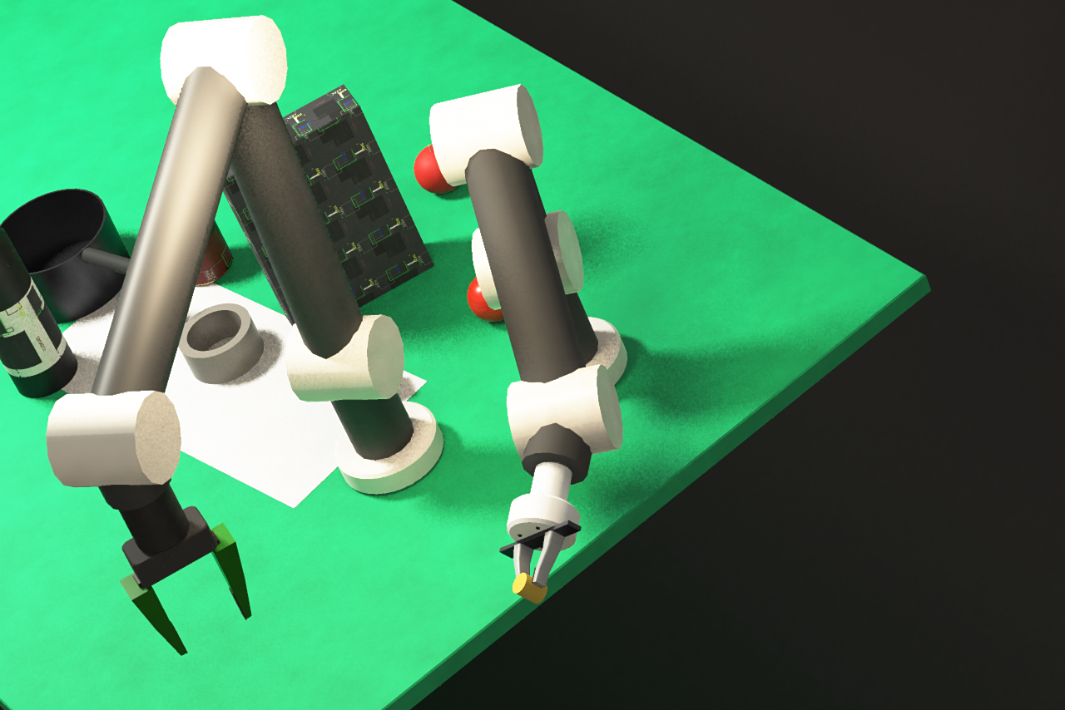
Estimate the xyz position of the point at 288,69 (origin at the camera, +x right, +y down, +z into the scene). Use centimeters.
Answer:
(-34.5, -40.4, 553.1)

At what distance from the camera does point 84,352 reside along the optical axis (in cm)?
520.8

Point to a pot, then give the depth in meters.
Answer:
(69, 251), 5.378 meters

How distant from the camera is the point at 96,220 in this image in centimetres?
534.5

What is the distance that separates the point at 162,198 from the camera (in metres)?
4.359

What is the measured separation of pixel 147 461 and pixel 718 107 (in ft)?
7.505

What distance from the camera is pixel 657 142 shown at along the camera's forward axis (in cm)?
513.4

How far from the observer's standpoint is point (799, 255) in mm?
4875

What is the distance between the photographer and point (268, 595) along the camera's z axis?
4.740m

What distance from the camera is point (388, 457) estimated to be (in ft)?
15.736

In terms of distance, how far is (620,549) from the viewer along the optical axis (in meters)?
5.636

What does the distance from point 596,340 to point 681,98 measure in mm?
1601

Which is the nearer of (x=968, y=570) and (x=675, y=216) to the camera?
(x=675, y=216)

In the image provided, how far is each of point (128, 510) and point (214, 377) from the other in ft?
2.643

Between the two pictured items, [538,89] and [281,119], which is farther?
[538,89]

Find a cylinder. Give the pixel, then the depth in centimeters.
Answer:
(528, 589), 441.8 centimeters

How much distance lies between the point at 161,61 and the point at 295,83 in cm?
103.5

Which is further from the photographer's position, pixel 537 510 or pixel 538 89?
pixel 538 89

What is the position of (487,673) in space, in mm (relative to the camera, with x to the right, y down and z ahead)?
(-64, 452, 5541)
